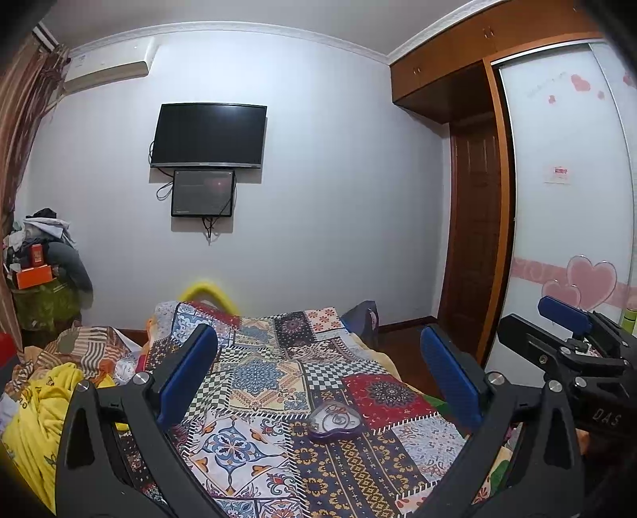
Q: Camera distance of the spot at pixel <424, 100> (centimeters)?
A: Approximately 157 cm.
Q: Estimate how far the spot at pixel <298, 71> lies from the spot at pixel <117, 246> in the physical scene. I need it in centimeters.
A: Approximately 178 cm.
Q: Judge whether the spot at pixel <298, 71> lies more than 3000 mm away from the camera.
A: No.
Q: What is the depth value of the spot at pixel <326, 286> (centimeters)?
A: Approximately 178 cm.
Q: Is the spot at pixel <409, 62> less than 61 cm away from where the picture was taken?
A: No.
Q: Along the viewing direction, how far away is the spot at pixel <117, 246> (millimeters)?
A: Approximately 1200 mm.
